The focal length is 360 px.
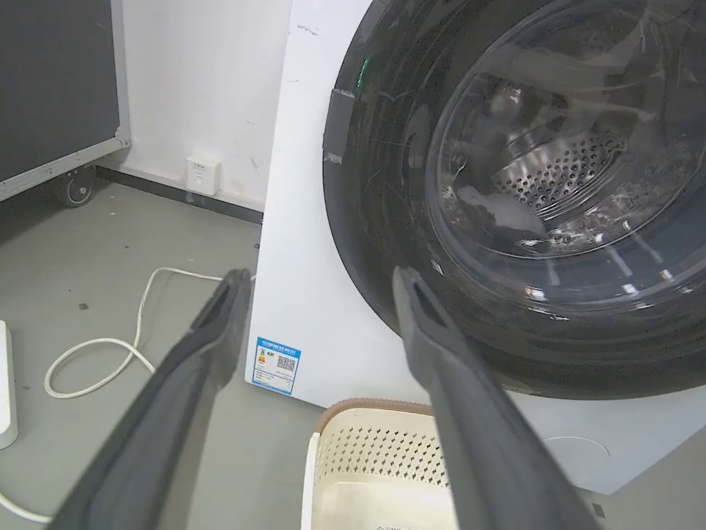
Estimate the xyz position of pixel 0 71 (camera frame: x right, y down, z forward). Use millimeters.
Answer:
(-658, -362, 590)

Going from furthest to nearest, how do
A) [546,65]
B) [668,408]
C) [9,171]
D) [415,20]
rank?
[9,171] > [668,408] > [546,65] > [415,20]

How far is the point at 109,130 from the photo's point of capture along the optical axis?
0.917 m

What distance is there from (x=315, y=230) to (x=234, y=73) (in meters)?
0.691

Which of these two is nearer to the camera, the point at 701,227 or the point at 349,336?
the point at 701,227

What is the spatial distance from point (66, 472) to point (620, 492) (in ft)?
2.835

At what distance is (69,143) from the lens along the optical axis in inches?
31.40

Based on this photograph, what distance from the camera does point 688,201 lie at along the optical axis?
363 mm

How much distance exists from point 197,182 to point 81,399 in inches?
26.75

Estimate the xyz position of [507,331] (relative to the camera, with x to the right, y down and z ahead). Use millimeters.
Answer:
(165, 72, 405)

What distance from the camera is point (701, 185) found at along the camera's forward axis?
0.352 metres

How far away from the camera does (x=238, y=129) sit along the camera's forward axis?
3.130 feet

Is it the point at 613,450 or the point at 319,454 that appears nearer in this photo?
the point at 319,454

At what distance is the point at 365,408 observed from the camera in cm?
47.4

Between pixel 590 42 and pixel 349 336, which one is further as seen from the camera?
pixel 349 336

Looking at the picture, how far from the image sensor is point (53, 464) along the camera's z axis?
1.480 feet

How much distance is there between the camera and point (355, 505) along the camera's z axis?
507mm

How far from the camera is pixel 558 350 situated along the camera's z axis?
402 millimetres

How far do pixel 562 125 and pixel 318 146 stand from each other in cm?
24.1

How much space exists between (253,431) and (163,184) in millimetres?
846

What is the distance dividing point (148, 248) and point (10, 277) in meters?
0.282

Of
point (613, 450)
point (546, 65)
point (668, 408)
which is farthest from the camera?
point (613, 450)

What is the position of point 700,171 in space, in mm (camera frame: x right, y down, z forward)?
(327, -88, 347)
